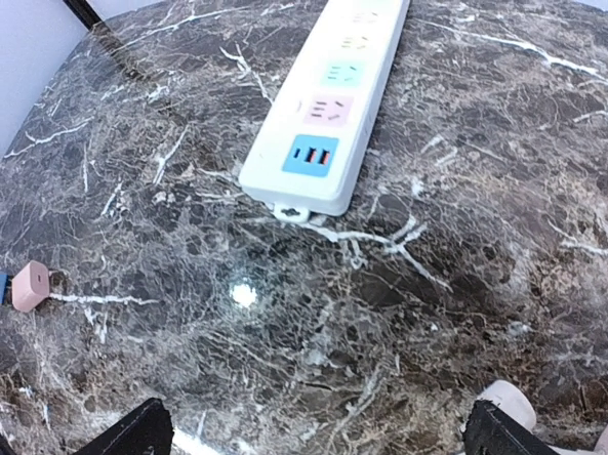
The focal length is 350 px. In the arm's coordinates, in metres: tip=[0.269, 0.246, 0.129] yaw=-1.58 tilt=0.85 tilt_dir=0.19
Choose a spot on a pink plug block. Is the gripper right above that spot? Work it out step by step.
Pink plug block: at (31, 286)
Spot straight below the gripper: (362, 400)
Gap right in the image ≈ -0.327 m
Gap up in the image ≈ 0.080 m
Image right, in the arm's axes = (cos(yaw), sin(yaw)) = (cos(-1.58), sin(-1.58)) = (-0.009, -1.000)
Image up, in the arm's axes = (-sin(yaw), cos(yaw)) = (1.000, -0.009)
Move = gap right × image right + gap up × image up = -0.327 × (-0.009, -1.000) + 0.080 × (1.000, -0.009) = (0.083, 0.326) m
New position = tip + move = (0.269, 0.246) + (0.083, 0.326) = (0.352, 0.572) m
Distance to move = √(0.083² + 0.326²) = 0.336 m
Lined up (within 0.02 m)? 0.336 ≥ 0.02, so no
